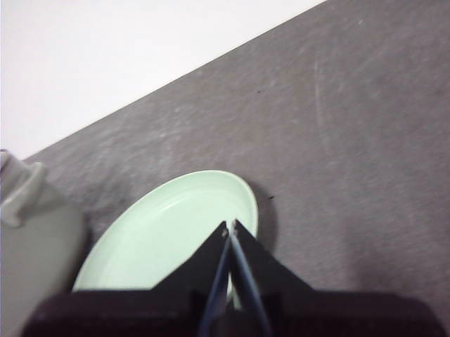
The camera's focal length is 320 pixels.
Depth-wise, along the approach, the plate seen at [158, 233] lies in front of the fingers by 18.5 cm.
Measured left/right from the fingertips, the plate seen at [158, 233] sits 7.9 cm to the left.
